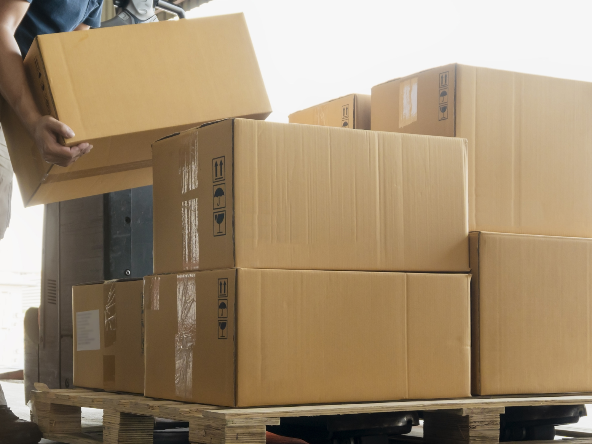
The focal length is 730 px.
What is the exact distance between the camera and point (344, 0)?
628 centimetres

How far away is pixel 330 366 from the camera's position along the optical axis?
5.91 feet

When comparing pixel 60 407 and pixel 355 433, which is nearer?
pixel 355 433

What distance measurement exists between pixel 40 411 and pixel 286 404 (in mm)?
962

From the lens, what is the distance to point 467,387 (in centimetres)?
200

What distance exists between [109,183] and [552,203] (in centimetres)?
141

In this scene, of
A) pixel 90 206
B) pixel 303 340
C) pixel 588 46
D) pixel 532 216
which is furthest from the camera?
pixel 588 46

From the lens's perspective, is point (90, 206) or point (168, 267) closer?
point (168, 267)

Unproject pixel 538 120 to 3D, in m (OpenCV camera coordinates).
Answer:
(0.74, -0.31, 2.28)

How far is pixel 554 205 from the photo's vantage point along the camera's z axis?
2279 millimetres

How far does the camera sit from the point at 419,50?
570 centimetres

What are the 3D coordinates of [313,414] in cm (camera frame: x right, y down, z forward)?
(4, 44, 168)

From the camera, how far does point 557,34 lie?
20.9ft

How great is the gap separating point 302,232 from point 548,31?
516 centimetres

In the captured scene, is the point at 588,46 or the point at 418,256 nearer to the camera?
the point at 418,256

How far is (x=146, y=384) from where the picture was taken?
2003 mm

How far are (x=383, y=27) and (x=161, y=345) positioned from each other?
466 centimetres

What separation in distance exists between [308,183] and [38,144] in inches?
27.9

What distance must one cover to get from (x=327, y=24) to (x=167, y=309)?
5.02 meters

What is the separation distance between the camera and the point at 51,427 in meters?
2.21

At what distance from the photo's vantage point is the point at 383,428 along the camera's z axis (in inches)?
74.8

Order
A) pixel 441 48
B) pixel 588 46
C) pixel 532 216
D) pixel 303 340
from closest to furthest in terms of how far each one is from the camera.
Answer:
pixel 303 340
pixel 532 216
pixel 441 48
pixel 588 46

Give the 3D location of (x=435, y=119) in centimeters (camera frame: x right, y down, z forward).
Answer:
(41, -30, 220)
